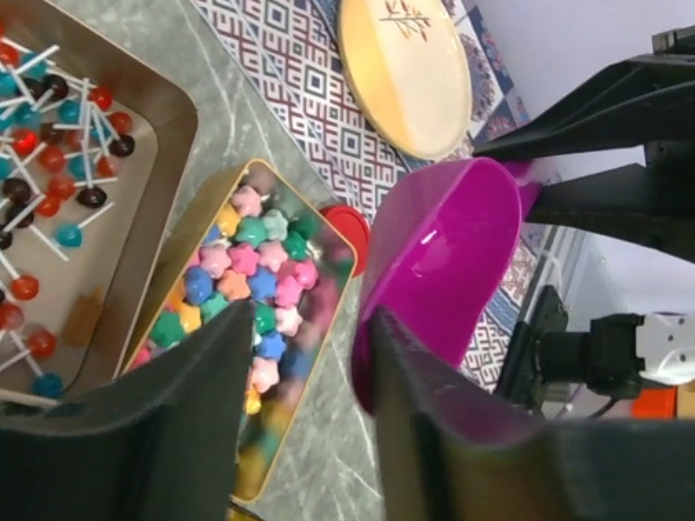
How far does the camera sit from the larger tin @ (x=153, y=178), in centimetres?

Somewhere near 32.8 centimetres.

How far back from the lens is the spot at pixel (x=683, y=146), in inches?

It's 8.7 inches away.

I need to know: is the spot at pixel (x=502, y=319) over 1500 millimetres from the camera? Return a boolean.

false

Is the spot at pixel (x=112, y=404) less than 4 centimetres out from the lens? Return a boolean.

false

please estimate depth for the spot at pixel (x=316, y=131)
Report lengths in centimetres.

Around 45.7 centimetres.

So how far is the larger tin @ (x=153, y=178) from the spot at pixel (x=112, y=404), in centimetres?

The distance is about 27.4 centimetres.

